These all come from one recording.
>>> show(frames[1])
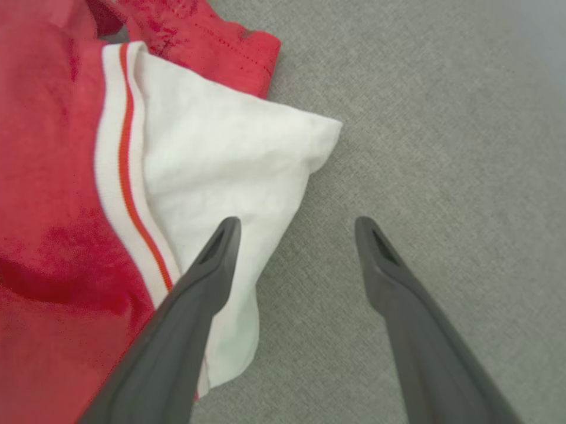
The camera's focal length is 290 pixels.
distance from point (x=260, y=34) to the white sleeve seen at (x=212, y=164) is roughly 8.4cm
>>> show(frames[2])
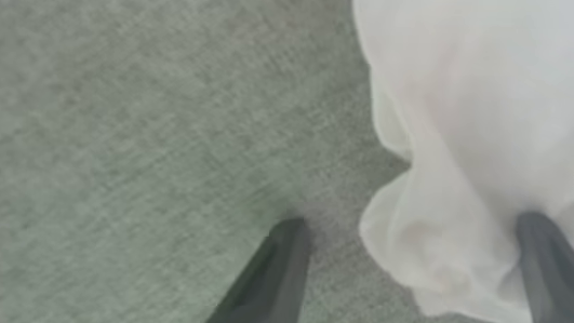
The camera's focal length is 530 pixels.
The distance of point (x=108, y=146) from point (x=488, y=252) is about 7.1cm.
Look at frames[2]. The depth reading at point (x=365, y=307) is 10.3cm.
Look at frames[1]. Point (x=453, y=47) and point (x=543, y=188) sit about 12.1cm from each other.
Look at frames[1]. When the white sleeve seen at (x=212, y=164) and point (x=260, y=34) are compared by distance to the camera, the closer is the white sleeve seen at (x=212, y=164).
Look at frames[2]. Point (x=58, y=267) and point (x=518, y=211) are 9.1cm apart.
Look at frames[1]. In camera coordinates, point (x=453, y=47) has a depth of 18.8cm.
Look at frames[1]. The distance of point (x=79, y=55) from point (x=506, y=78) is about 25.9cm.
